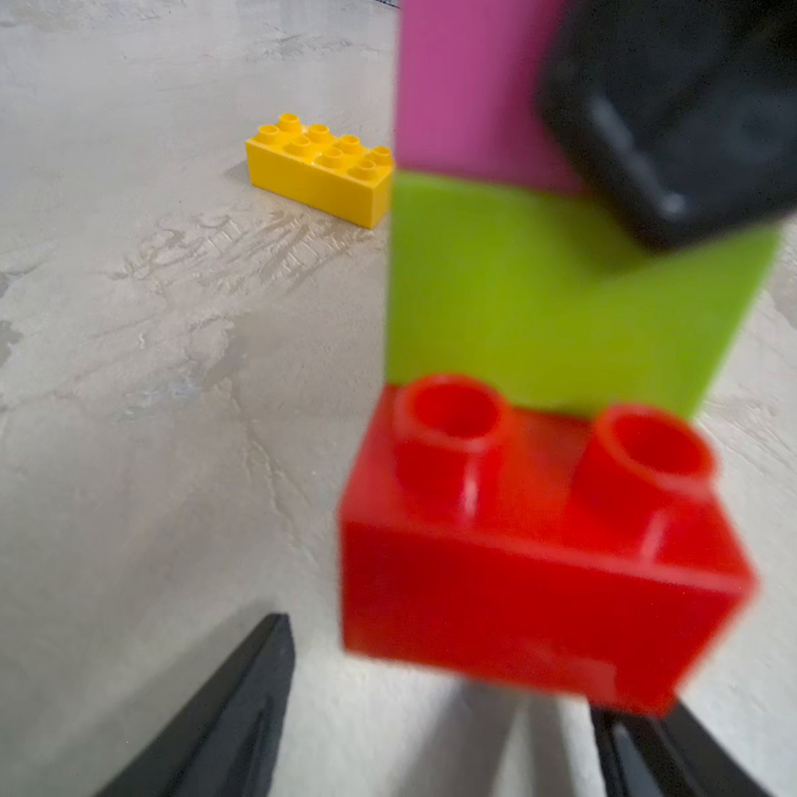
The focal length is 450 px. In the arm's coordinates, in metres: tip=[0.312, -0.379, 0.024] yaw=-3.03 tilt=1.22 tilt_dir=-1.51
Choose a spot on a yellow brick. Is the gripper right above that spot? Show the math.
Yellow brick: at (319, 169)
Spot straight below the gripper: (438, 649)
Offset right in the picture ≈ -0.055 m
Offset up in the picture ≈ 0.171 m
Picture right, in the arm's axes = (cos(yaw), sin(yaw)) = (cos(-3.03), sin(-3.03)) = (-0.994, -0.111)
Picture up, in the arm's axes = (-sin(yaw), cos(yaw)) = (0.111, -0.994)
Move = offset right · picture right + offset up · picture up = -0.055 · (-0.994, -0.111) + 0.171 · (0.111, -0.994) = (0.074, -0.164) m
Goal = tip + move = (0.312, -0.379) + (0.074, -0.164) = (0.386, -0.543) m
Distance to move = √(0.074² + (-0.164)²) = 0.180 m
Lined up (within 0.02 m)? 0.180 ≥ 0.02, so no
